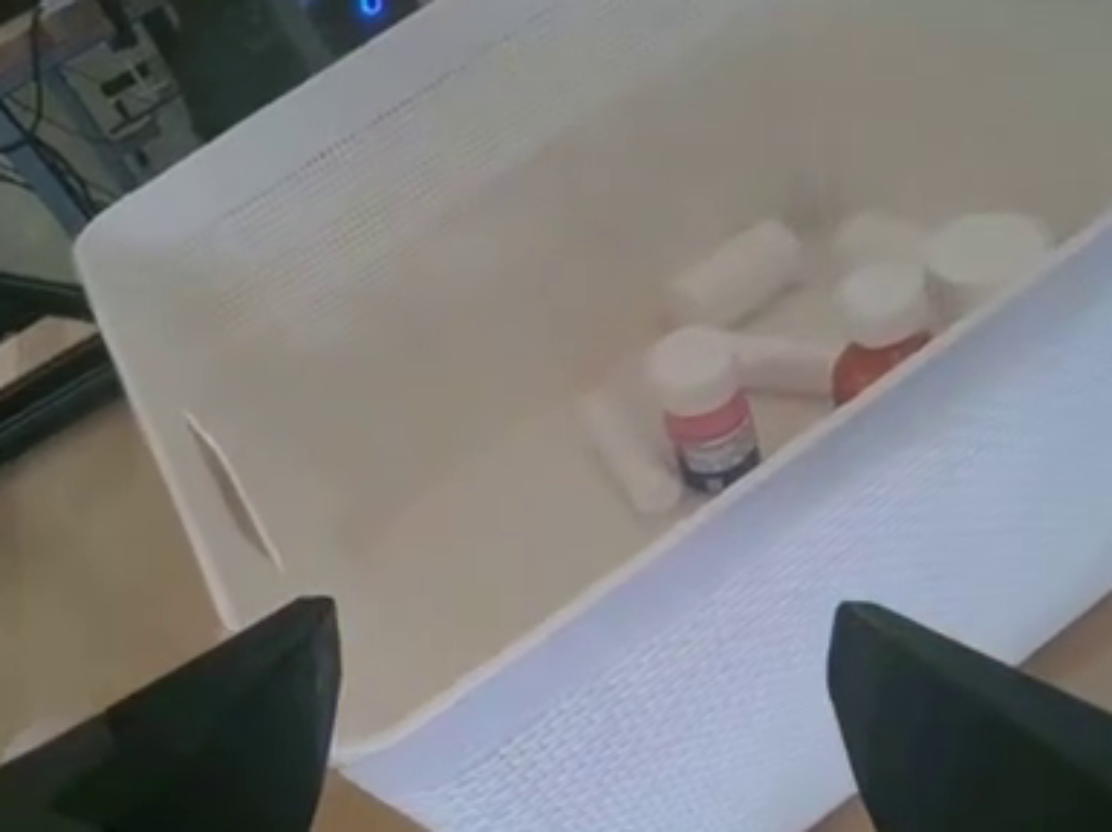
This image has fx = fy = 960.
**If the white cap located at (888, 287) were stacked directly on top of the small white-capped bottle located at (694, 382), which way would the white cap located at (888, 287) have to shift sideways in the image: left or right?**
left

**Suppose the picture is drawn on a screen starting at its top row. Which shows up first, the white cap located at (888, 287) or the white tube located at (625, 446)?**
the white cap

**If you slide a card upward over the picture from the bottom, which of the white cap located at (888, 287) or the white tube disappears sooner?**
the white tube

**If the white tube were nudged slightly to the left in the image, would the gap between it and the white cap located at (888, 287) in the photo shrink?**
no

